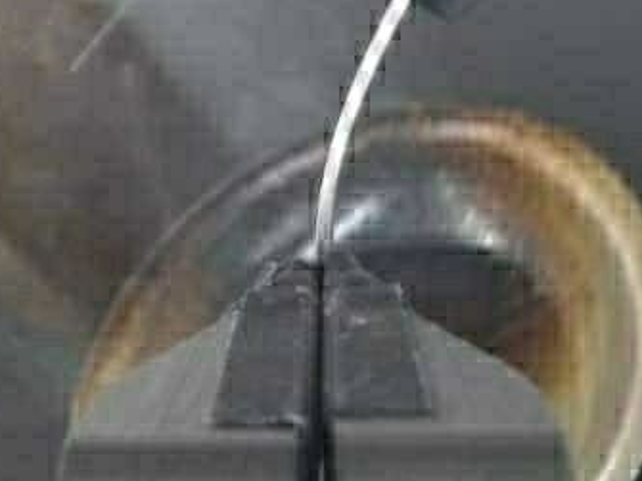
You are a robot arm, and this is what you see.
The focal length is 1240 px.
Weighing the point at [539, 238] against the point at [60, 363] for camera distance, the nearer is the point at [539, 238].
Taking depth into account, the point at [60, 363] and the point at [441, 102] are 18.6 centimeters apart.
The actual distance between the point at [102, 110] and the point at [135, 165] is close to 4.9 centimeters.
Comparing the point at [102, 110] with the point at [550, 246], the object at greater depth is the point at [102, 110].
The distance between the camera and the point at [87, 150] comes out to 57.5 centimeters.
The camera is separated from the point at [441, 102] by 49.2 centimeters.
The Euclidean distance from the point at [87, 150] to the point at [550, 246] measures 25.8 centimeters.
